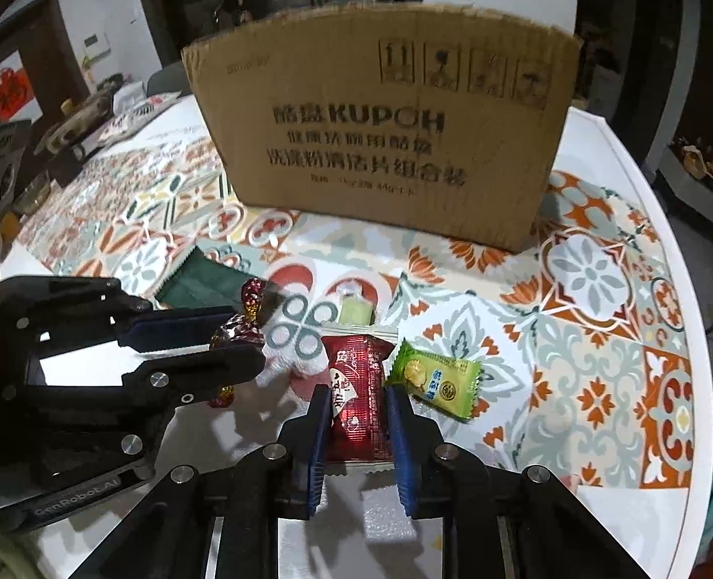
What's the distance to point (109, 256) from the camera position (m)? 0.258 metres
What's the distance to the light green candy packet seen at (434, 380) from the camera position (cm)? 14.1 centimetres
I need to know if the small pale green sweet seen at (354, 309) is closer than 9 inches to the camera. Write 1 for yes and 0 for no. 1
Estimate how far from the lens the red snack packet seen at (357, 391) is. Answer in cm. 11.0 centimetres
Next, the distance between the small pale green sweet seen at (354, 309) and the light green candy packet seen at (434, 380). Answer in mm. 64 millimetres
